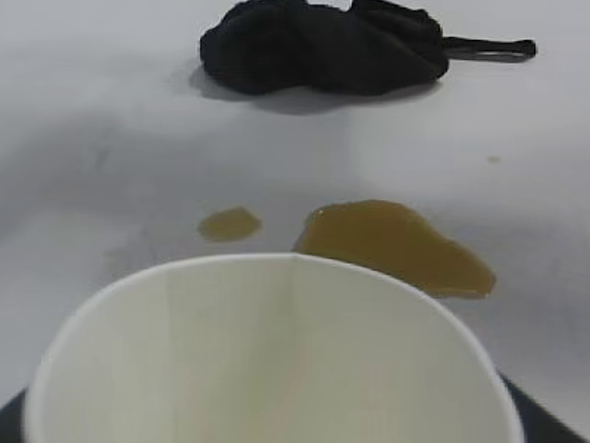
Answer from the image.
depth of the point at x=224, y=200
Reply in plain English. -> In camera coordinates, the point at x=224, y=200 has a depth of 11.7 inches.
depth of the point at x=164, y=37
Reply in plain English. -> In camera coordinates, the point at x=164, y=37 has a depth of 16.1 inches.
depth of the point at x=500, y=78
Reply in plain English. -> In camera coordinates, the point at x=500, y=78 has a depth of 14.6 inches.
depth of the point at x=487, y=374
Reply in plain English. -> In camera coordinates, the point at x=487, y=374 has a depth of 4.2 inches.
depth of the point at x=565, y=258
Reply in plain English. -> In camera coordinates, the point at x=565, y=258 has a depth of 10.7 inches.
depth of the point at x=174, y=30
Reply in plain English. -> In camera coordinates, the point at x=174, y=30 has a depth of 16.4 inches.
